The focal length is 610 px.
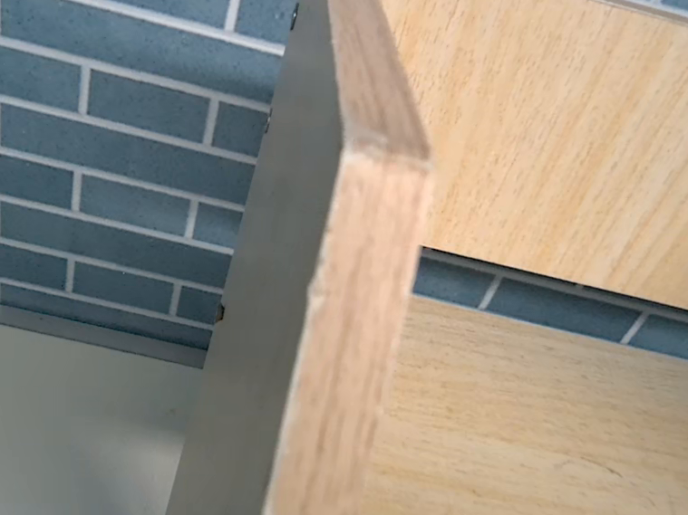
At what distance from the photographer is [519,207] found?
208 millimetres

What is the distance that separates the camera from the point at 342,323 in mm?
66

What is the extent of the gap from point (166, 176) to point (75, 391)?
0.553 feet

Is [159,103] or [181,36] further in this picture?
[159,103]

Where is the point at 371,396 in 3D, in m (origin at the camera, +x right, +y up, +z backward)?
(0.002, -0.014, -0.068)

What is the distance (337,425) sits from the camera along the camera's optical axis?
6.8cm

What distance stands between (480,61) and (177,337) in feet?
1.430

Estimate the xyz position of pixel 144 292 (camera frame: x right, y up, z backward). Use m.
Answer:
(-0.176, -0.029, -0.517)

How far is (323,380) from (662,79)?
162 mm

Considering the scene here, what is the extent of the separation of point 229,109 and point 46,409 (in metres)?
0.247

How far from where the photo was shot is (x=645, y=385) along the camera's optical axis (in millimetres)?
260

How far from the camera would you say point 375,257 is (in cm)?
6.5

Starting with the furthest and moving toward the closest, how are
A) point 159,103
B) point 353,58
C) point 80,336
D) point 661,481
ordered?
point 80,336, point 159,103, point 661,481, point 353,58

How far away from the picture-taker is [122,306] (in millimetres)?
526

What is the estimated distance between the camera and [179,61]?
394 millimetres

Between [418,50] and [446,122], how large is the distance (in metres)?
0.024

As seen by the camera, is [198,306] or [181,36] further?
[198,306]

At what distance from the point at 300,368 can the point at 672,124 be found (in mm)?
171

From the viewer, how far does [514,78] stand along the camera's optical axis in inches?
7.11

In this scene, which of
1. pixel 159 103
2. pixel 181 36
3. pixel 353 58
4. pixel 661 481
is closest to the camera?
pixel 353 58

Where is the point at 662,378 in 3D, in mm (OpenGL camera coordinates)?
(121, -42, -265)

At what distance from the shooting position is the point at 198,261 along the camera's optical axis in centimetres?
49.9

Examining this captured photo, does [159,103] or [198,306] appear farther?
[198,306]
